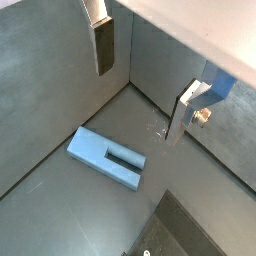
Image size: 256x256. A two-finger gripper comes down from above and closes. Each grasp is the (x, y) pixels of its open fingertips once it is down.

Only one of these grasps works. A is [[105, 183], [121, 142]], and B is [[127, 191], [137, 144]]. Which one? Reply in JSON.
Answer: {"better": "A", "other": "off_balance"}

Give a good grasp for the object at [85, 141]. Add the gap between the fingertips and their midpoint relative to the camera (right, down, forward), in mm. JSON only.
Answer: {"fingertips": [[97, 179], [114, 139]], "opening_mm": 72, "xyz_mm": [-38, 44, 317]}

